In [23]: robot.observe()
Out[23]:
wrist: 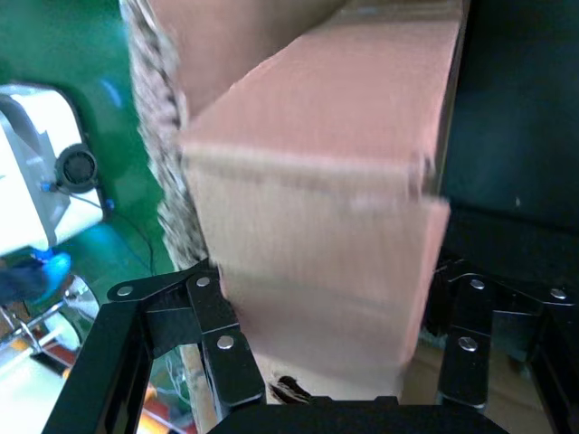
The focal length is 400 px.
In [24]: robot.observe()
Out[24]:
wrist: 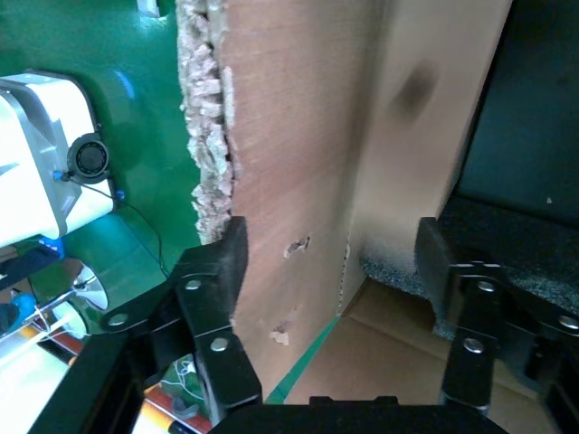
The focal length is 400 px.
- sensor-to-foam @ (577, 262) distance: 27.5 centimetres
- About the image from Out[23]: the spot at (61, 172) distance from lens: 165.4 centimetres
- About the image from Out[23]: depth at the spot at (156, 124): 14.4 centimetres
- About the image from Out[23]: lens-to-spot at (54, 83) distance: 172.8 centimetres
